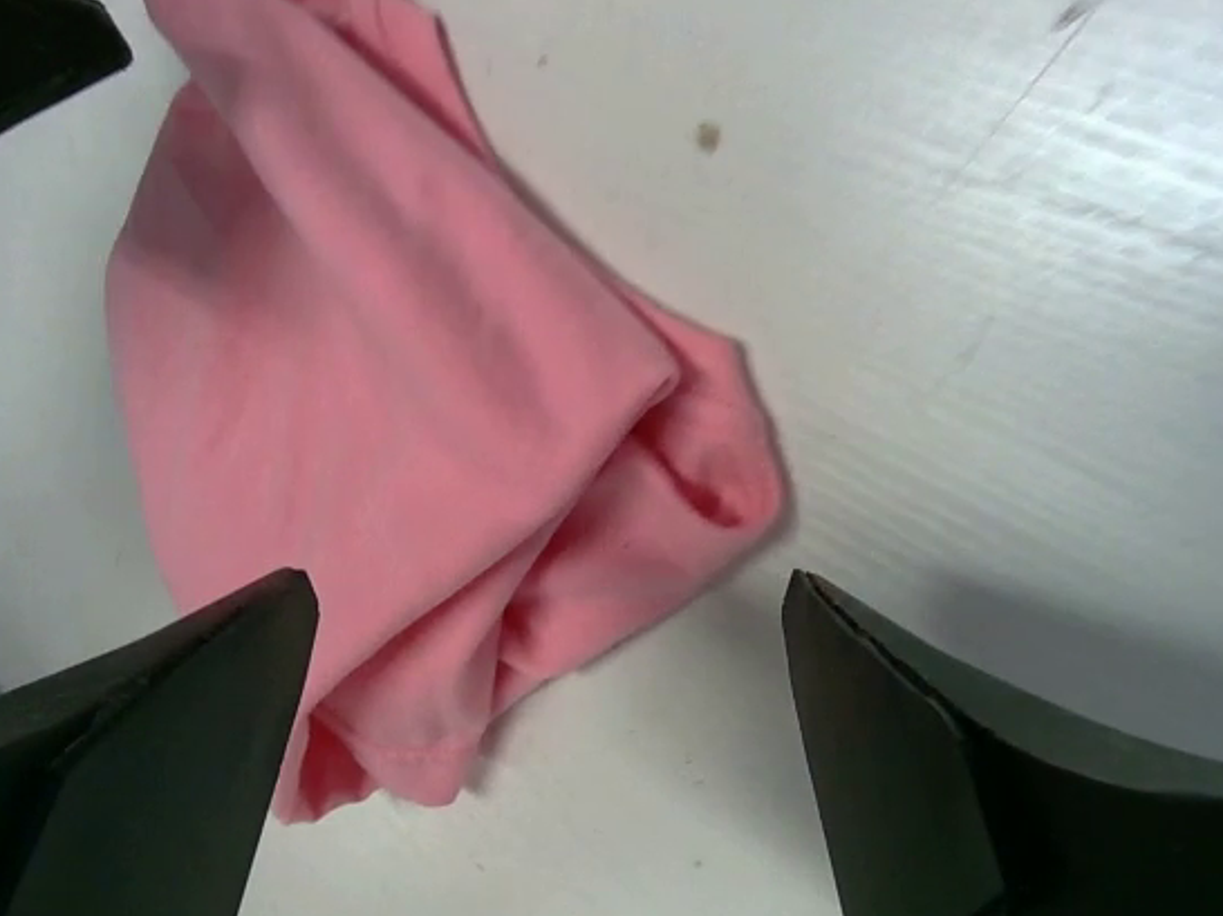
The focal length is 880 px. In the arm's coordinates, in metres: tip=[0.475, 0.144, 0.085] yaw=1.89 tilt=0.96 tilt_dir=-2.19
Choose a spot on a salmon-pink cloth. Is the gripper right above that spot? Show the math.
Salmon-pink cloth: pixel (388, 390)
Going straight down, the gripper lands at: (730, 535)
Error right in the picture ≈ -0.091 m
Error up in the picture ≈ 0.029 m
Picture right, in the arm's axes = (cos(yaw), sin(yaw)) = (cos(1.89), sin(1.89)) = (-0.314, 0.949)
Picture up, in the arm's axes = (-sin(yaw), cos(yaw)) = (-0.949, -0.314)
Move = error right × picture right + error up × picture up = -0.091 × (-0.314, 0.949) + 0.029 × (-0.949, -0.314) = (0.001, -0.095) m
Goal = tip + move = (0.475, 0.144) + (0.001, -0.095) = (0.476, 0.049) m
Distance to move = √(0.001² + (-0.095)²) = 0.095 m
Lined up (within 0.02 m)? 0.095 ≥ 0.02, so no
